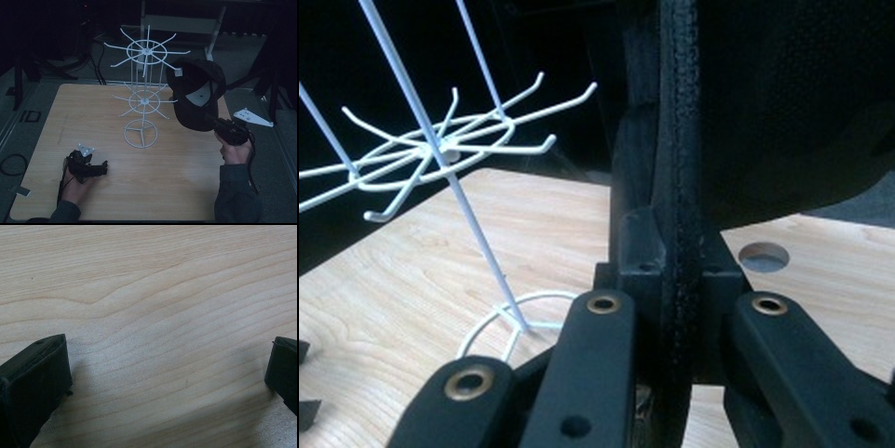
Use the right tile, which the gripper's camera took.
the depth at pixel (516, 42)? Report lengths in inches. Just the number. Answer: 56.6
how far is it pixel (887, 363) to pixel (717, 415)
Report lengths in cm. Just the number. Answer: 13.1
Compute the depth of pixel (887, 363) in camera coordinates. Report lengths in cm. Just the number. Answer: 28.3
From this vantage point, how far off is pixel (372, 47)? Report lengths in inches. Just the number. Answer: 45.7
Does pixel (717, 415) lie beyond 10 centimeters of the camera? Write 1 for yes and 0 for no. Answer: 1
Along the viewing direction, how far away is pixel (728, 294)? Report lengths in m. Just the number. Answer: 0.079
